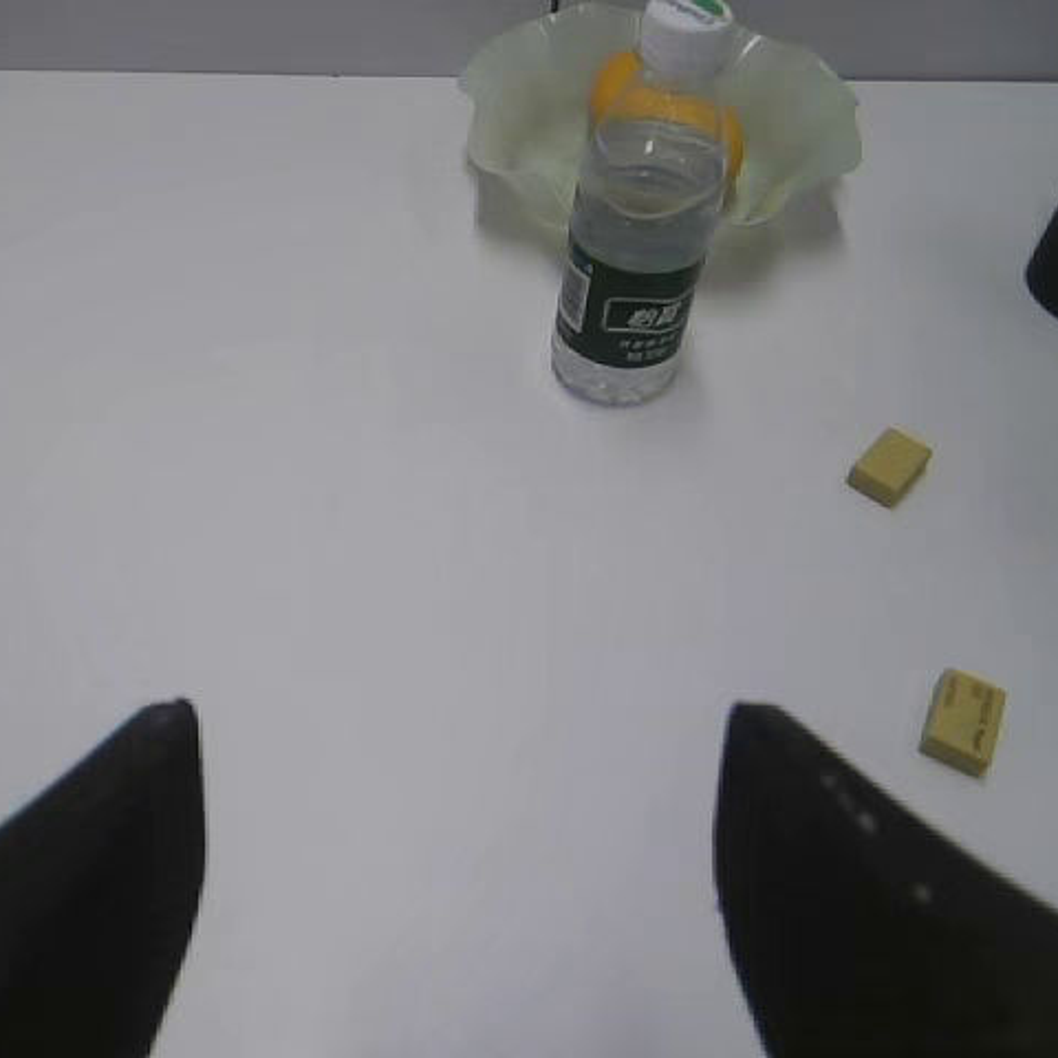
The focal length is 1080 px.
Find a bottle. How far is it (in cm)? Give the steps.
Pixel: (649, 192)
Opposite edges: (577, 185), (720, 214)
Size in the image = √((720 − 577)² + (214 − 185)²) = 146 px
True size ≈ 5.8 cm
Distance = focal length × true size ÷ size in the image = 1080 × 5.8 ÷ 146 = 42.9 cm
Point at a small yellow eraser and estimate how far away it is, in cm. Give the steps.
Pixel: (968, 706)
Opposite edges: (951, 765), (975, 678)
Size in the image = √((975 − 951)² + (765 − 678)²) = 90 px
True size ≈ 3.3 cm
Distance = focal length × true size ÷ size in the image = 1080 × 3.3 ÷ 90 = 39.6 cm
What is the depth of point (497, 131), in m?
0.59
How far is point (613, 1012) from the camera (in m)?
0.33
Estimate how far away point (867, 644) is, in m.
0.42
